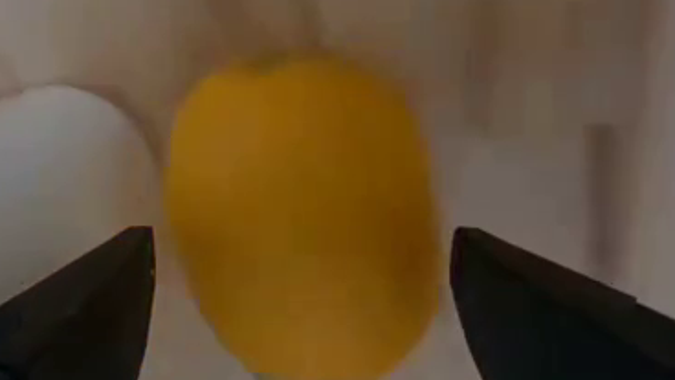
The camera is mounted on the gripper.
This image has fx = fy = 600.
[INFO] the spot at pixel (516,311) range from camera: 9.1 centimeters
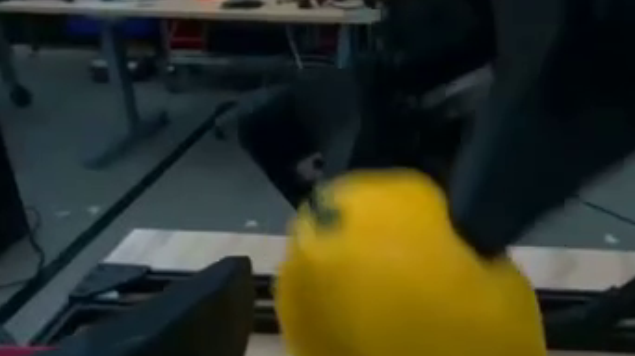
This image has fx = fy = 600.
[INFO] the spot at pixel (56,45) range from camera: 514.9 centimeters
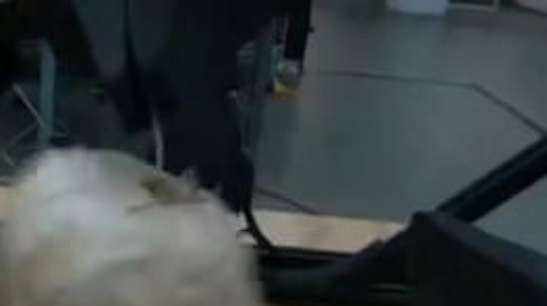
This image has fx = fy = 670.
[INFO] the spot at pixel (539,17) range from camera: 613.4 centimeters
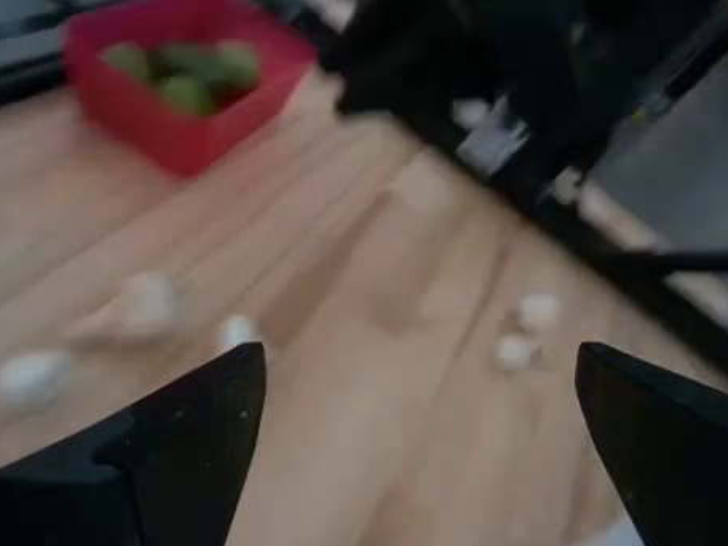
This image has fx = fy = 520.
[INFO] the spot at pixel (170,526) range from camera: 6.8 centimeters
